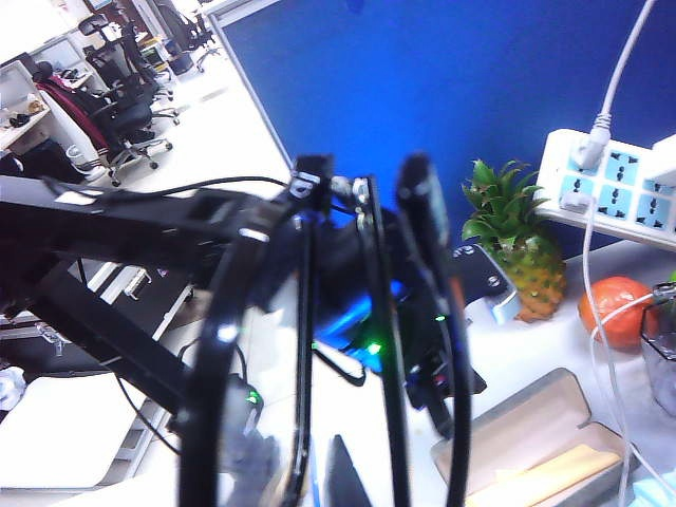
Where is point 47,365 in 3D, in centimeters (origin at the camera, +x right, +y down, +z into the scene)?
(-124.2, 47.6, 201.6)

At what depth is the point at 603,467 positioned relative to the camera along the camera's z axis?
0.46 metres

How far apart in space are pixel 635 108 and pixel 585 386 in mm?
312

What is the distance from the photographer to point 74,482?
5.227 ft

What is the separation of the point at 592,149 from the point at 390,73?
22.7 centimetres

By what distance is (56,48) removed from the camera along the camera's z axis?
447.2 cm

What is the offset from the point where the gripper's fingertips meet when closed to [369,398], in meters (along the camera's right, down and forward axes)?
(0.041, 0.153, 0.527)

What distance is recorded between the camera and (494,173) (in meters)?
0.53

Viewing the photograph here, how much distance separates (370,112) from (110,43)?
5.14m

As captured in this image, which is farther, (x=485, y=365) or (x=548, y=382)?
(x=485, y=365)

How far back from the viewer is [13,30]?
4316mm

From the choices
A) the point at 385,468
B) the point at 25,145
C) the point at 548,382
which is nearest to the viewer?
the point at 548,382

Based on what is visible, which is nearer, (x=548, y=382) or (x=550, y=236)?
(x=548, y=382)

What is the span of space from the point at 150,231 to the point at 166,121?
196.49 inches

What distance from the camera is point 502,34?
0.48 m

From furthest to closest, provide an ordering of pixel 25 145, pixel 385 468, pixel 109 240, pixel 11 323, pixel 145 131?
pixel 145 131 → pixel 25 145 → pixel 11 323 → pixel 385 468 → pixel 109 240

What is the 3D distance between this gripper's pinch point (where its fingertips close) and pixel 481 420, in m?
0.43

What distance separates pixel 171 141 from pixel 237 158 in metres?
1.35

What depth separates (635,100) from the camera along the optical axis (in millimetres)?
532

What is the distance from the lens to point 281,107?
50.8 cm

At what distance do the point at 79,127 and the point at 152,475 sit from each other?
13.629 ft

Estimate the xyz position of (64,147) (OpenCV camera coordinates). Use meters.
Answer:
(-2.361, -0.885, 4.082)

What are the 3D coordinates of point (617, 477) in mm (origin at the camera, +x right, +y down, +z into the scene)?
(252, 209, 444)

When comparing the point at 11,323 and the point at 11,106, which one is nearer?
the point at 11,323

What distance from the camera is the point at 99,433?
1.71 meters

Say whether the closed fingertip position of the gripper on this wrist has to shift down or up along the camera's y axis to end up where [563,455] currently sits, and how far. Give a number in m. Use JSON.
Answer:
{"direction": "down", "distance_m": 0.164}

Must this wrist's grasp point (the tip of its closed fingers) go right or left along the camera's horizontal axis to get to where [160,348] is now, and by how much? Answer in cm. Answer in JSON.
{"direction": "left", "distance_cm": 17.9}
